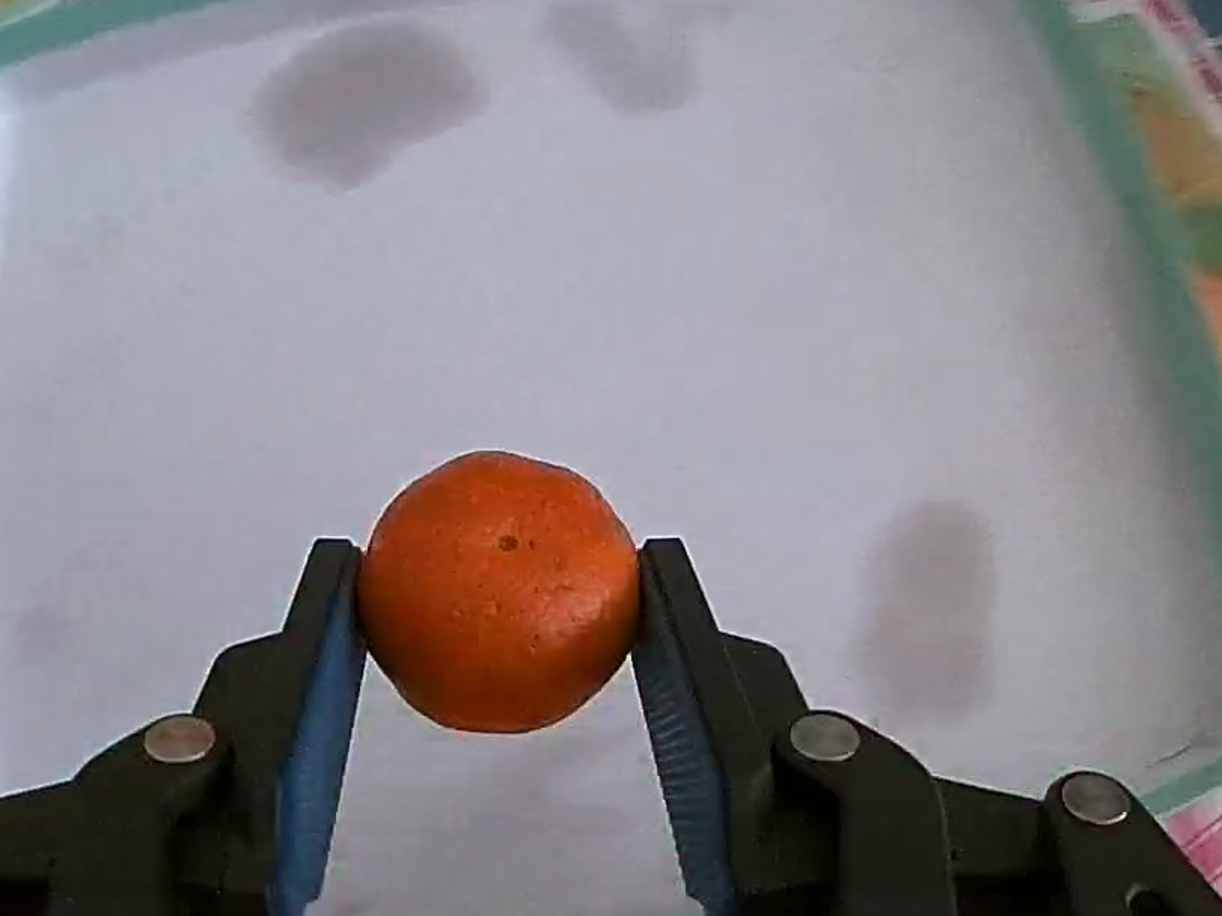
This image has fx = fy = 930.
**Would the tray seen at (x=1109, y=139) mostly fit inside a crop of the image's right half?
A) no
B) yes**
B

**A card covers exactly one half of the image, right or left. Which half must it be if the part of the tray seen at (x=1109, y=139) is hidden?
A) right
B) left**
A

